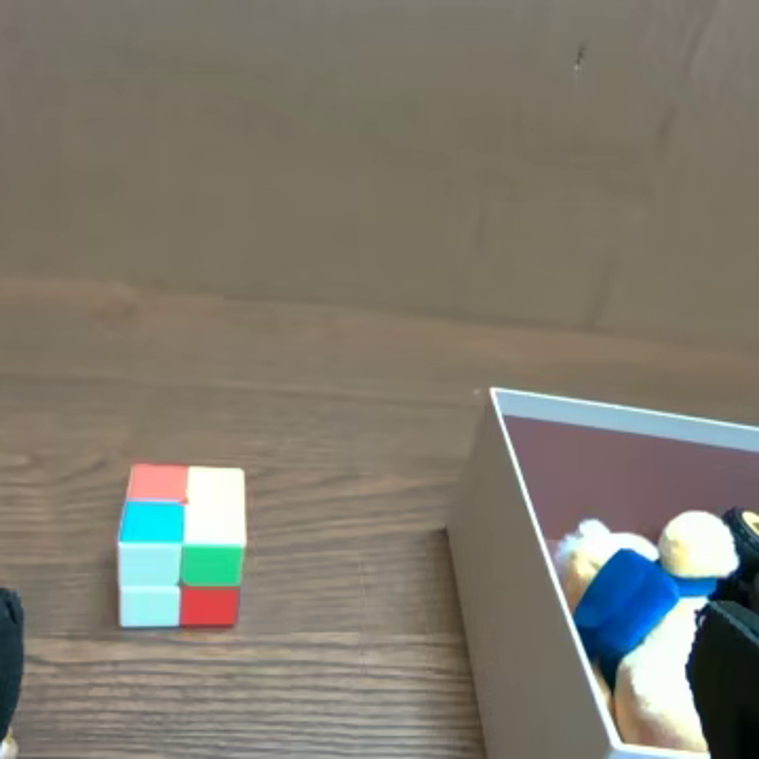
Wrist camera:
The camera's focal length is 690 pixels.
Input: Looking at the cube at column 182, row 519, how wide is it, in cm?
Output: 4.9 cm
